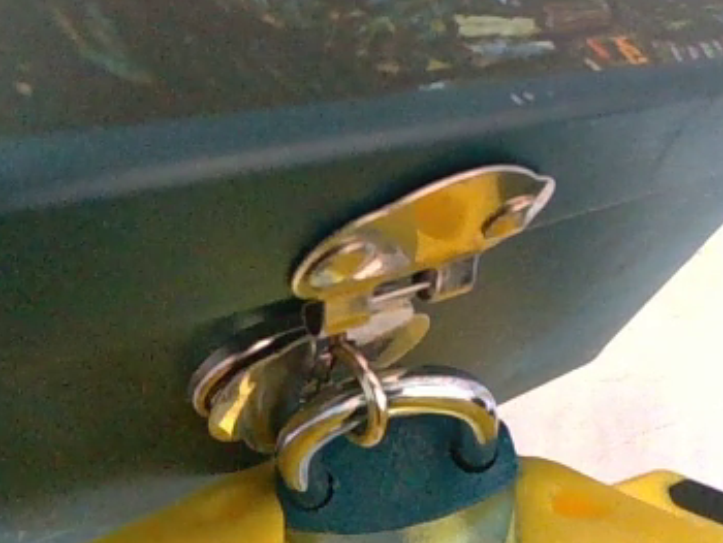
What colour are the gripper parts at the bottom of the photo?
They are yellow.

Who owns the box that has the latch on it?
I can't tell from the photo.

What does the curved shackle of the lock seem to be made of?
It seems to be made of shiny, polished metal.

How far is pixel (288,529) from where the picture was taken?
Pixel (288,529) sits about 0.079 metres away.

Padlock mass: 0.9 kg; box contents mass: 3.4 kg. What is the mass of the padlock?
0.9 kg

